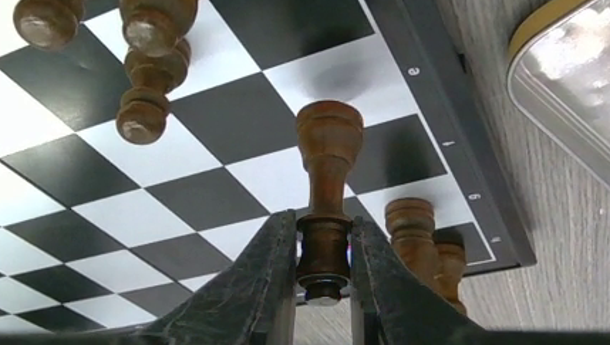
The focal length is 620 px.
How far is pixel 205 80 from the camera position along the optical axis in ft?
0.537

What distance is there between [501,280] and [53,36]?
0.235m

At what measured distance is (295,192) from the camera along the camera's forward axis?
0.676 feet

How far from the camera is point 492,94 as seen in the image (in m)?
0.187

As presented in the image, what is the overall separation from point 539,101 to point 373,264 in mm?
104

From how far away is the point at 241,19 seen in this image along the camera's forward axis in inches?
5.76

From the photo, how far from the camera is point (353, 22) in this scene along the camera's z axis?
146 mm

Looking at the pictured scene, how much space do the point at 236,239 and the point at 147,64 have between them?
0.330 feet

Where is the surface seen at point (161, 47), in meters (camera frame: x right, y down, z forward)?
(-0.023, -0.020, 0.098)

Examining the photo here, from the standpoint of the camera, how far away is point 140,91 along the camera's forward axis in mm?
142

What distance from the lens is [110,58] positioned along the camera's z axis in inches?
6.28

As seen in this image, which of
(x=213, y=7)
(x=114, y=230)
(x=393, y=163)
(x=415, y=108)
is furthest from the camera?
(x=114, y=230)

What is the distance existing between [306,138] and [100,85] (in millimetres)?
60

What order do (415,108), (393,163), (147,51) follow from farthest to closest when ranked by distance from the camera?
(393,163) → (415,108) → (147,51)

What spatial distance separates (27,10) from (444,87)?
0.101 metres

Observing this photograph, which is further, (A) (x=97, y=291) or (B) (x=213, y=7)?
(A) (x=97, y=291)

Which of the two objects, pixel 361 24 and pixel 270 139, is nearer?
pixel 361 24

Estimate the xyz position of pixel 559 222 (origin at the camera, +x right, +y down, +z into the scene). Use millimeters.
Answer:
(104, 20, 246)

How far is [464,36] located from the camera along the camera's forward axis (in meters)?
0.168

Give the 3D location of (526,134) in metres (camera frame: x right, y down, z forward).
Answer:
(0.074, -0.013, 0.202)

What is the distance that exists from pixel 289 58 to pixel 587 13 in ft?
0.262

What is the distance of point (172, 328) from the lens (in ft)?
0.263

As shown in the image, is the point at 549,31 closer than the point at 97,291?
Yes
